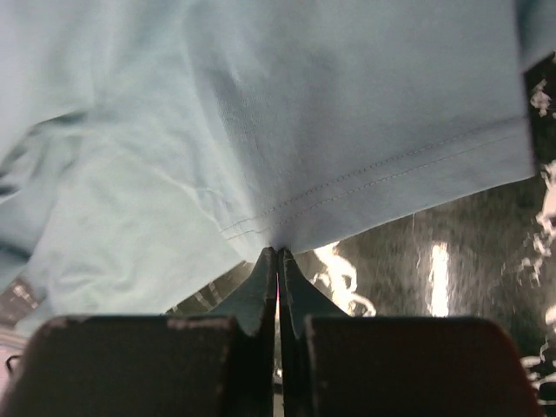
[request] Work out how far the hem at 365,178 is from the camera's viewpoint.
[reply] 0.166m
[request] Work out which of the spot at 165,94 and the spot at 352,16 is closer to the camera.
[reply] The spot at 352,16
[request] which is deeper the spot at 493,219 or the spot at 43,74
[reply] The spot at 43,74
